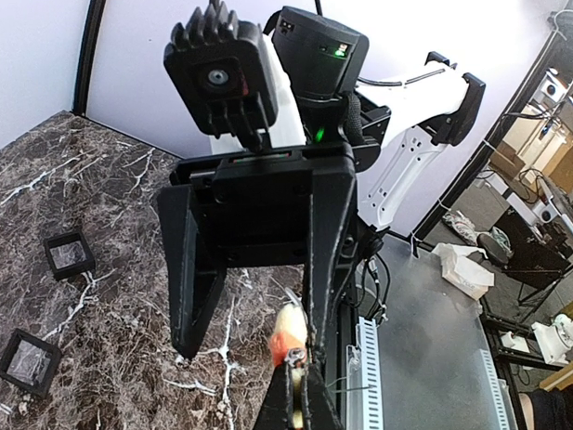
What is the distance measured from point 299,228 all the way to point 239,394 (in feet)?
1.06

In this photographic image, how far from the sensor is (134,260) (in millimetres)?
471

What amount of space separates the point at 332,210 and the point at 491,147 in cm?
73.7

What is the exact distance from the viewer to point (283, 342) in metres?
0.10

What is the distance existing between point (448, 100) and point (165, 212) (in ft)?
1.18

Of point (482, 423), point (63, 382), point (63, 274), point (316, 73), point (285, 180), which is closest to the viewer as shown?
point (285, 180)

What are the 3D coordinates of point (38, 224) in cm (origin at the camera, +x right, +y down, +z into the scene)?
(-41.3, 1.7, 42.0)

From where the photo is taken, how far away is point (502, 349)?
2.112ft

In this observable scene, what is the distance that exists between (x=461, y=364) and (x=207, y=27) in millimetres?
750

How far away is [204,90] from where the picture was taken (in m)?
0.12

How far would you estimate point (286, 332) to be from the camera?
101 mm

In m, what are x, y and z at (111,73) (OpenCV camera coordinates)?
(-0.446, -0.360, 0.675)

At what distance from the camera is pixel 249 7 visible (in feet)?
1.86

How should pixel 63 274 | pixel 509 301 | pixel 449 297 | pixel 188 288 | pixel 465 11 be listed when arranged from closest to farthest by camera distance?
pixel 188 288, pixel 63 274, pixel 465 11, pixel 449 297, pixel 509 301

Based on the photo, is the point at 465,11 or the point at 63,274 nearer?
the point at 63,274

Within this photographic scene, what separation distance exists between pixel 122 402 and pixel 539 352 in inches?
41.69

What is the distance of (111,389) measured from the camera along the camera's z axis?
314 millimetres

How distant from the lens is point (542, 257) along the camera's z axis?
2.55 m

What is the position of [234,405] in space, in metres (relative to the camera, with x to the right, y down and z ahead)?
(-0.068, 0.253, 0.368)

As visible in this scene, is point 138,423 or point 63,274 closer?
point 138,423

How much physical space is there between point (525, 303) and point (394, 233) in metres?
2.78

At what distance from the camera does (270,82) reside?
0.395 ft
